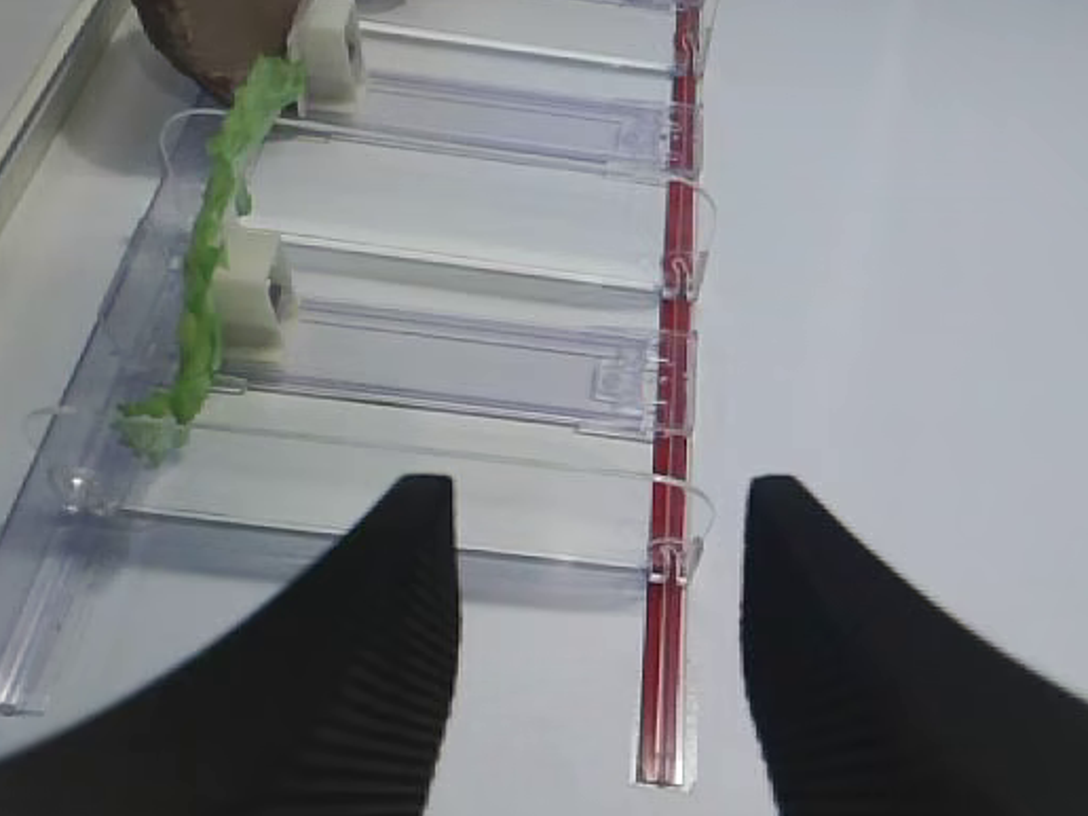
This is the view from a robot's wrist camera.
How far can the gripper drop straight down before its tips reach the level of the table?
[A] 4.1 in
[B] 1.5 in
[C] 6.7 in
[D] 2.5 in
C

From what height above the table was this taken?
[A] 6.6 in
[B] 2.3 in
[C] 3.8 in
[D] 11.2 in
D

